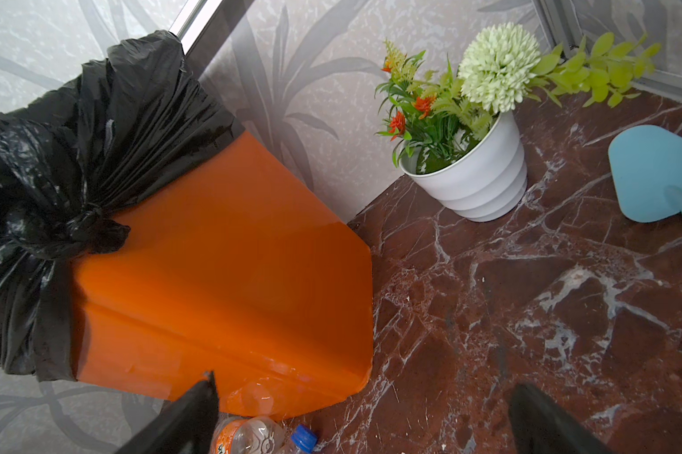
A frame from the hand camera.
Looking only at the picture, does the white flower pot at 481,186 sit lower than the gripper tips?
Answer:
No.
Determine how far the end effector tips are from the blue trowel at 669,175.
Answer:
About 32.9 cm.
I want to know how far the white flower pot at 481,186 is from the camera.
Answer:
About 31.5 cm.
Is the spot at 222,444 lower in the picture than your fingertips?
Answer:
Yes.
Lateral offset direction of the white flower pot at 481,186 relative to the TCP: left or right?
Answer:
Right.
